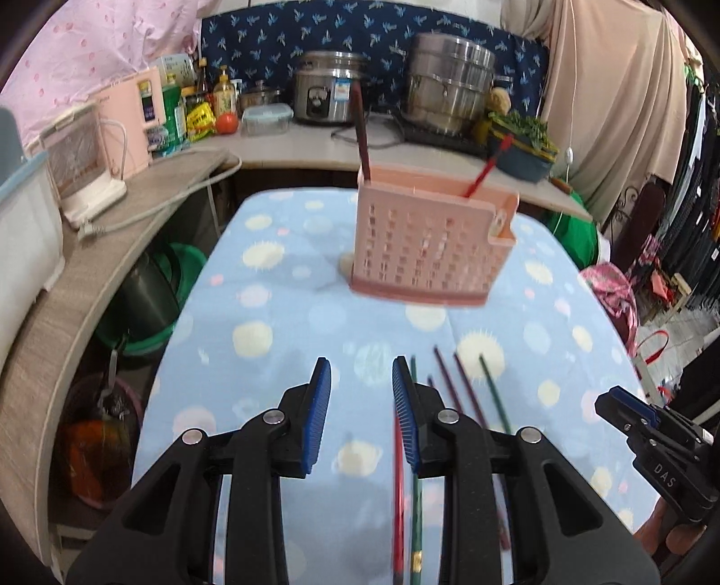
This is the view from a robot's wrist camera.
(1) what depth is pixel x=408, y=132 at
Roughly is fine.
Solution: ~27 inches
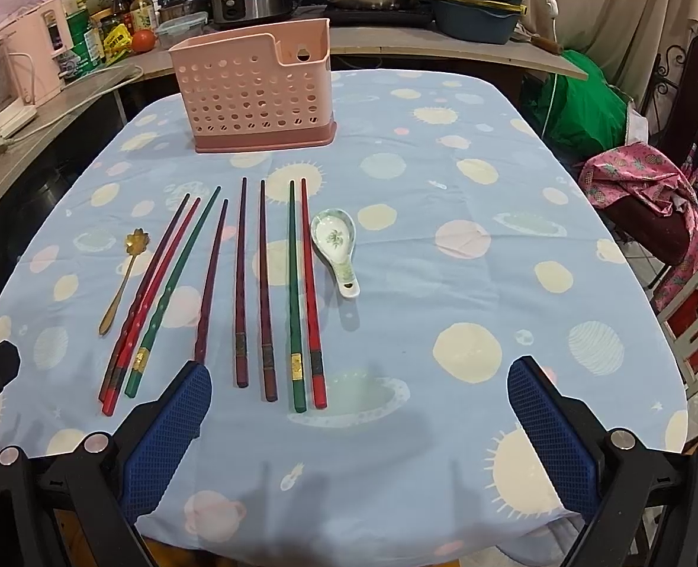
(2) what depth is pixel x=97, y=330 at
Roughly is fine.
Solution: ~10 inches
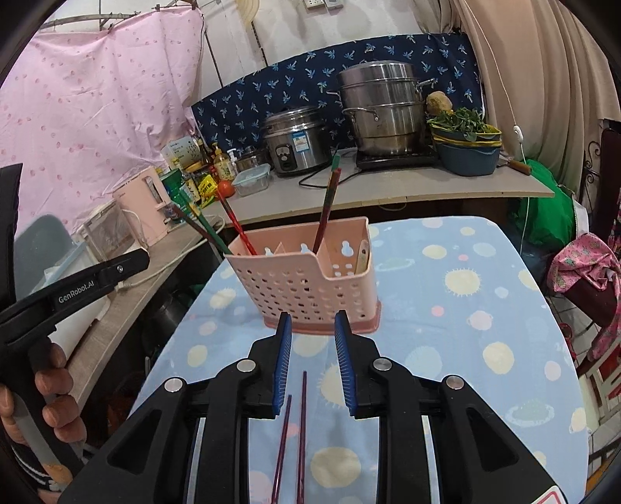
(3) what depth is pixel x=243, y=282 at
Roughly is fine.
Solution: ~13 inches
